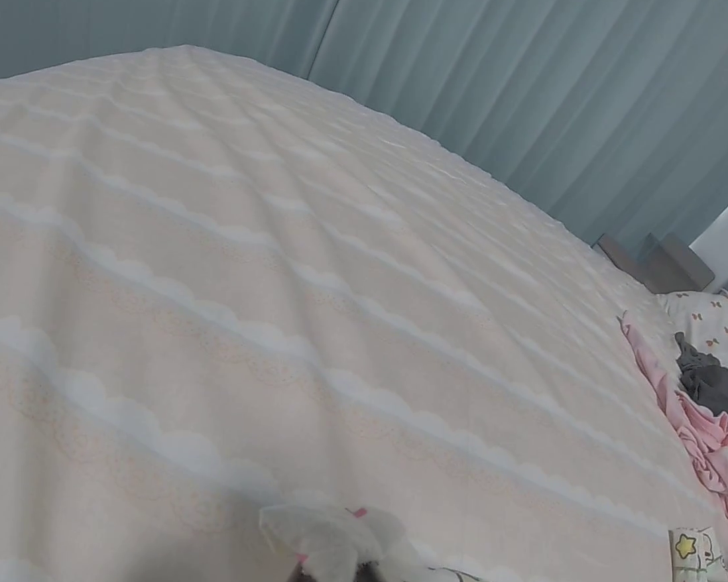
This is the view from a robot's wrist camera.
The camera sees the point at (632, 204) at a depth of 128 centimetres.
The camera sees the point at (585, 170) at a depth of 117 centimetres.
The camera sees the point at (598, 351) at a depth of 41 centimetres.
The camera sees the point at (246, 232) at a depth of 25 centimetres.
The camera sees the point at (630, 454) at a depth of 27 centimetres.
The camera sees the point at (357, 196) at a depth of 39 centimetres.
